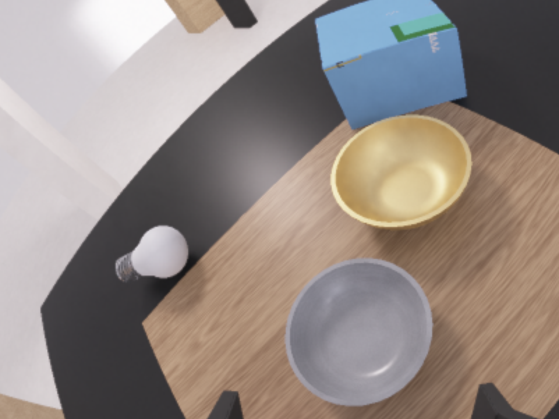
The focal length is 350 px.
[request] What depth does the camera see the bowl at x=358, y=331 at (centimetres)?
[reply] 20
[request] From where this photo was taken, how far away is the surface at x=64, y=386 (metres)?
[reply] 0.32
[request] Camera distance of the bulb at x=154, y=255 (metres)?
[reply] 0.28
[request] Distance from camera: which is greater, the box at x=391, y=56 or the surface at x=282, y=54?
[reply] surface at x=282, y=54
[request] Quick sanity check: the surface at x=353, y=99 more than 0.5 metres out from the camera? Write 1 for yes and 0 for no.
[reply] 0
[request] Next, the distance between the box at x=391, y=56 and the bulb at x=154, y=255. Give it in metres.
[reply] 0.24
